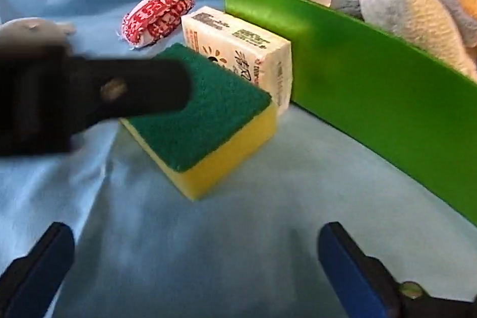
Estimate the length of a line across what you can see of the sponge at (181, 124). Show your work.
Actual size ≈ 6.4 cm
Opposite edges: (147, 154), (239, 76)
Size in pixels = √((239 - 147)² + (154 - 76)²) = 121 px
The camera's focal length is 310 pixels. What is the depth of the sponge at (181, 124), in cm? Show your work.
Depth = focal length · actual size / size in pixels = 310 · 6.4 / 121 = 16.4 cm
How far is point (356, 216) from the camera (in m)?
0.136
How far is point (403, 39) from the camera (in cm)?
10.9
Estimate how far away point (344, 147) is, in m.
0.165
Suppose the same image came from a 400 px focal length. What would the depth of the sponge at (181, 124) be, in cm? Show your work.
Depth = focal length · actual size / size in pixels = 400 · 6.4 / 121 = 21.2 cm
